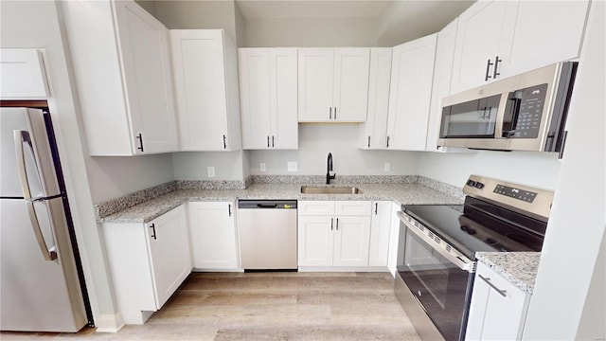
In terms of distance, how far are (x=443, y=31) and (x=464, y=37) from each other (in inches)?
11.7

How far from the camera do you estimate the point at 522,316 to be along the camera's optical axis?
82 centimetres

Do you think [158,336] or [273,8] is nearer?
[158,336]

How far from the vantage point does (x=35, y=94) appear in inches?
52.8

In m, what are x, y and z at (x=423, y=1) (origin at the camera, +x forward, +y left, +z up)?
(1.69, -1.00, 1.41)

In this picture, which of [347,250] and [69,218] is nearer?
[69,218]

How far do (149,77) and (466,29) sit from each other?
2566 mm

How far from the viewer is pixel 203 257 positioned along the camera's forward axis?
7.31ft

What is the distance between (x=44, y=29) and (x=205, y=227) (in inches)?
73.1

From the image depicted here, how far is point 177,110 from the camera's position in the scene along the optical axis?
6.74ft

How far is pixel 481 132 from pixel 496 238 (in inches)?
26.2

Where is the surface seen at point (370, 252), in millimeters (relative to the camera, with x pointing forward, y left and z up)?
(2240, -747, -904)

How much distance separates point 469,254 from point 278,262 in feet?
5.80

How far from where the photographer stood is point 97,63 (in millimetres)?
1399

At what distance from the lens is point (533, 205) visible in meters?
1.31

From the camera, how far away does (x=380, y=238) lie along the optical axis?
221 centimetres

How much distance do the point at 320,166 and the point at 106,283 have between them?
7.54 feet

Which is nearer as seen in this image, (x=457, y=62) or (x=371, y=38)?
(x=457, y=62)

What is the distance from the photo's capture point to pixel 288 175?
2701 mm

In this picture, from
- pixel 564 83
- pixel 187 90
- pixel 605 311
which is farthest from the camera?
pixel 187 90

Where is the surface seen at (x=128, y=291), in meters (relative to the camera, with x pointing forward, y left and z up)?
(1.65, 1.42, -0.98)

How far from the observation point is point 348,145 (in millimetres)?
2666

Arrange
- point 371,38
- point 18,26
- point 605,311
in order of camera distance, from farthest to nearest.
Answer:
point 371,38, point 18,26, point 605,311
